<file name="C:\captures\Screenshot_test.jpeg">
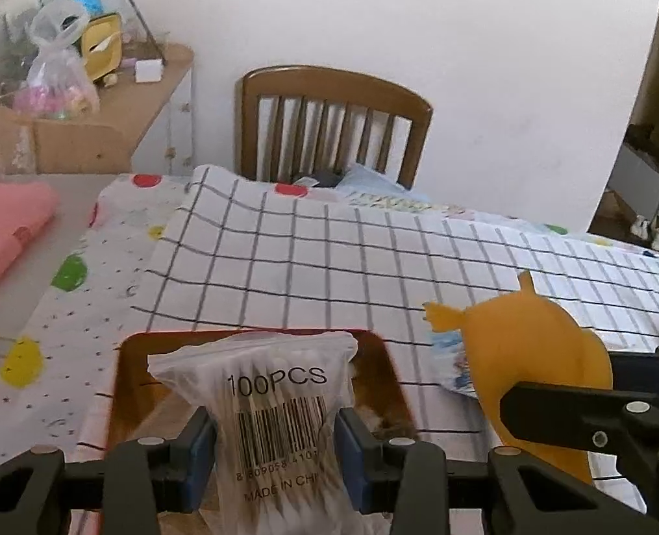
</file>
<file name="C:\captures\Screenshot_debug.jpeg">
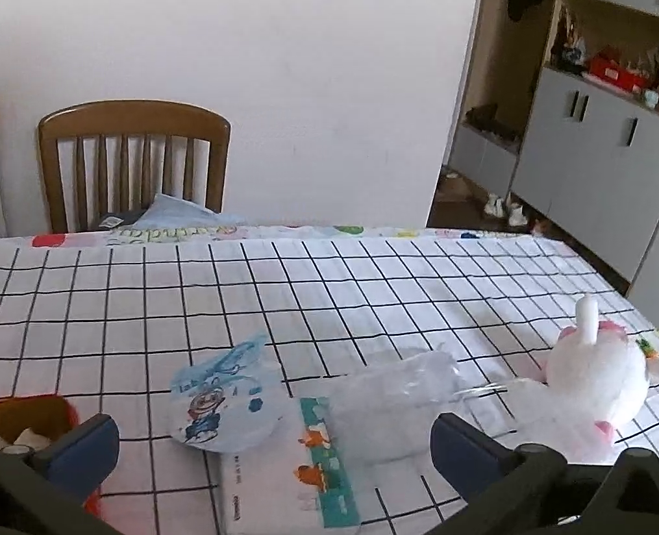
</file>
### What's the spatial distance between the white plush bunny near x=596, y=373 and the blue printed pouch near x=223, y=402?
31.2 cm

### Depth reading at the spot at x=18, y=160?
98.8 cm

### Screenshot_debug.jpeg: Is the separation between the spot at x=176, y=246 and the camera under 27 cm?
No

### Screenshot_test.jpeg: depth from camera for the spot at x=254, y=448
13.6 cm

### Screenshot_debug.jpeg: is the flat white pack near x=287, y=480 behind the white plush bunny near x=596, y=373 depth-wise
No

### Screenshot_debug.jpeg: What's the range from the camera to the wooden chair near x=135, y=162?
109.3 cm

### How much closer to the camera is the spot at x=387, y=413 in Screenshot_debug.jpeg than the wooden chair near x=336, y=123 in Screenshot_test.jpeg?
79.9 cm

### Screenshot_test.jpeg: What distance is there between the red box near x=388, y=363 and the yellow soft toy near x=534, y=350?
17.0 cm

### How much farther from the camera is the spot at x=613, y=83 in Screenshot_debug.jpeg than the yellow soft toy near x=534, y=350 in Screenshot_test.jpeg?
184.0 cm

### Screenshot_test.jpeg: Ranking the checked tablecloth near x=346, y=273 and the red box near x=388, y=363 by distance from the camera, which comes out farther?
The checked tablecloth

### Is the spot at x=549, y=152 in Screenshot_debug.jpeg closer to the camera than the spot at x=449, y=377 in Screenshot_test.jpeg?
No

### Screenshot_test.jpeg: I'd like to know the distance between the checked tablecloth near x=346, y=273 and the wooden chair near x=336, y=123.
77.1 cm

